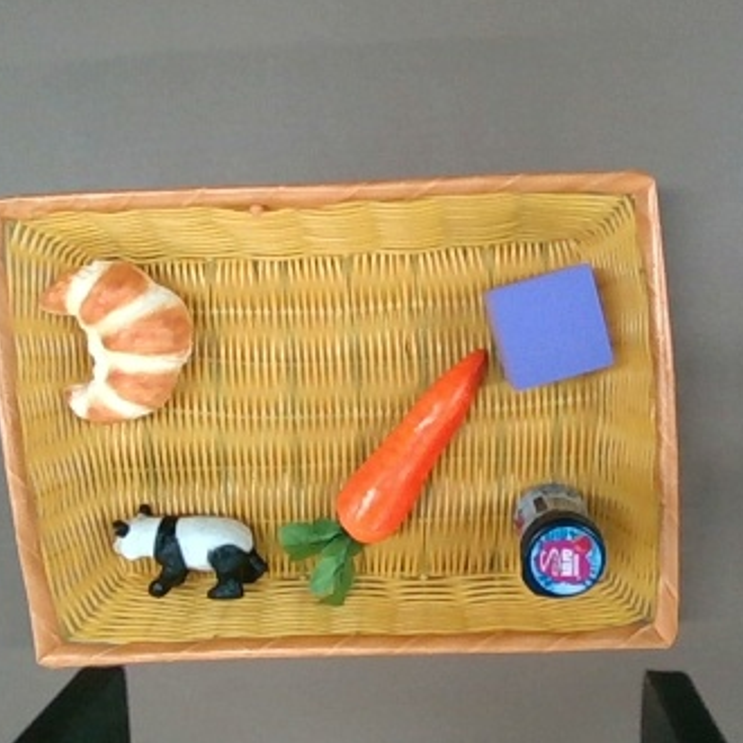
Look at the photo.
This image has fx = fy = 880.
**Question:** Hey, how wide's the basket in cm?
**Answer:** 27.7

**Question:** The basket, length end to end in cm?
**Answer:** 39.6

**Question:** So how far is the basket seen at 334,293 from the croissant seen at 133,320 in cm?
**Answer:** 12.5

